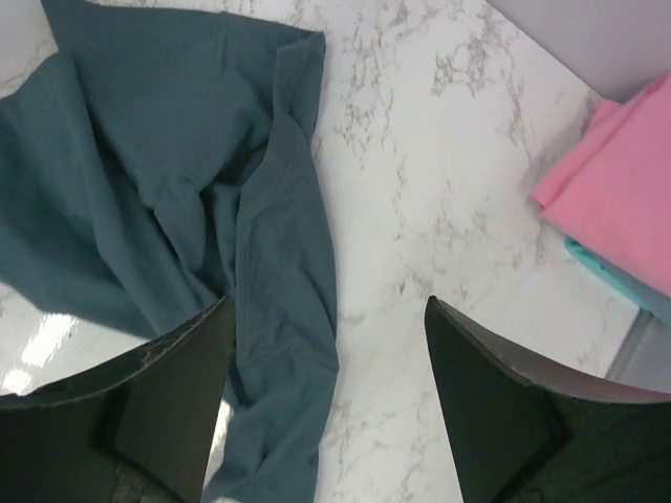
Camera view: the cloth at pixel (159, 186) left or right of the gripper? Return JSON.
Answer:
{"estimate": "left"}
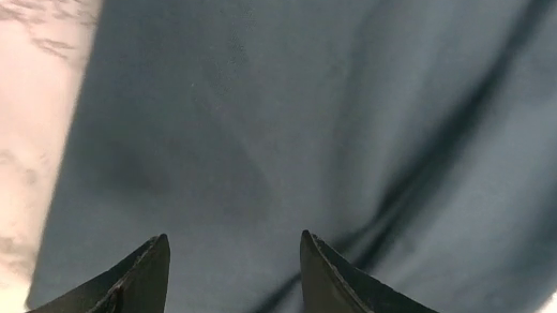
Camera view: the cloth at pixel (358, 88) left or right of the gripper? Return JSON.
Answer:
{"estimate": "right"}
